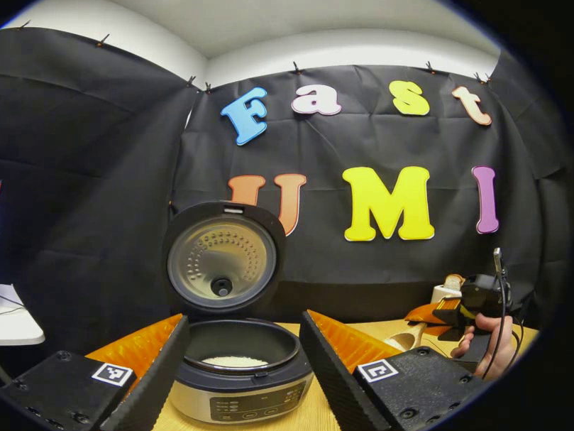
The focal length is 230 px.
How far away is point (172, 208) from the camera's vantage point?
940mm

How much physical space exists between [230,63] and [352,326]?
2464mm

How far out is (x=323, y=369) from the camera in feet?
0.294

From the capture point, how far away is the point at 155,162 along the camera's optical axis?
0.888m

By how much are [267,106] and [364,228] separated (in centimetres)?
78.3

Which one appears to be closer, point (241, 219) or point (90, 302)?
point (241, 219)

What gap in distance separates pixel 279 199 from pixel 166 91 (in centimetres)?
89.5

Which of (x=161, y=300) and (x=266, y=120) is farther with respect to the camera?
(x=266, y=120)

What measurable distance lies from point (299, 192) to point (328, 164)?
174mm

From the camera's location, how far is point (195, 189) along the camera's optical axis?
3.110 feet

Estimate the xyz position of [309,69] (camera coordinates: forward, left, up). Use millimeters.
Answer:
(977, -166, 885)

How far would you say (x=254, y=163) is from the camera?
95.6 centimetres

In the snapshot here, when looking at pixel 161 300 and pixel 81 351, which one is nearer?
pixel 81 351

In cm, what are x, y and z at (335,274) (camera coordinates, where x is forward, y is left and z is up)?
(76.1, -17.9, -23.3)

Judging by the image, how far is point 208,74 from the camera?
1731mm

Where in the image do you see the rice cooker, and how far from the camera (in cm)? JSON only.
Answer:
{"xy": [241, 383], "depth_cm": 18.3}

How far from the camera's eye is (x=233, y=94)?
3.524ft

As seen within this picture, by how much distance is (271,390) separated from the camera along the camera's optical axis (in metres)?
0.183
